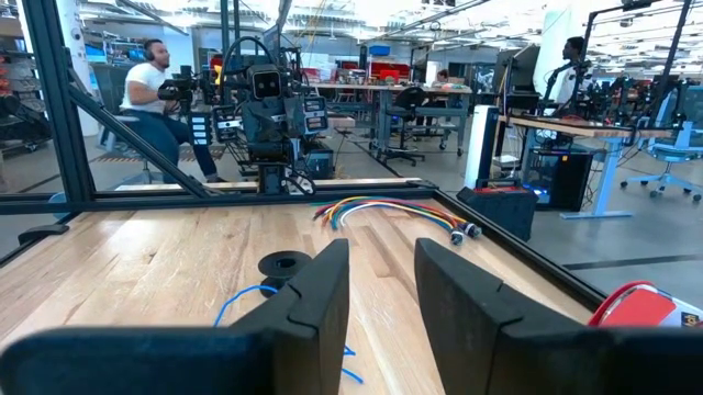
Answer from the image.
Operator: Pixel (185, 269) and pixel (412, 153): which is further from the camera?
Robot: Pixel (412, 153).
Operator: the depth at pixel (668, 183)?
Robot: 3.76 m.
Operator: In the actual world, pixel (668, 183) is how far from pixel (412, 153)?
Robot: 2.87 m.
Operator: Estimate the distance from the camera to pixel (582, 255).
Robot: 2.34 m.
Operator: Compute the depth of pixel (21, 117) in camera coordinates.
Robot: 3.77 m.
